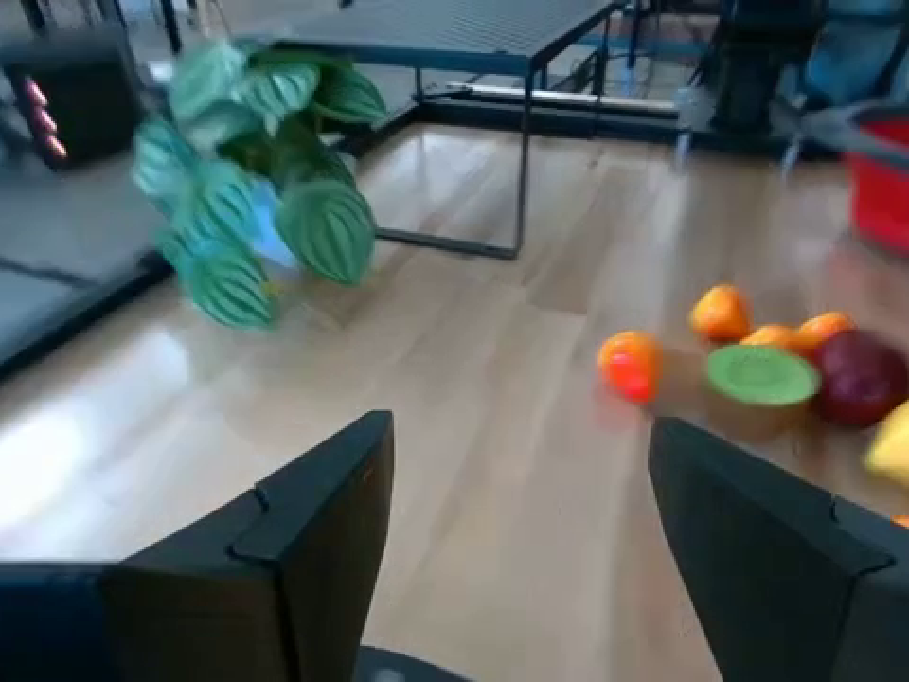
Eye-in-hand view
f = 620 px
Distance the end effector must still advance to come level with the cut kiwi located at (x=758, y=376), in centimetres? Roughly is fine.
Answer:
around 17cm
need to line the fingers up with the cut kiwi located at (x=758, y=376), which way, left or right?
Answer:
right
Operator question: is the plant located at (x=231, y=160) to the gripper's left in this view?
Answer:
yes
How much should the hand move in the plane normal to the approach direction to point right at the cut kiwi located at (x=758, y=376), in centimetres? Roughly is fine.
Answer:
right 12cm, then down 6cm
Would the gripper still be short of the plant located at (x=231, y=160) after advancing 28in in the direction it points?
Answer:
no
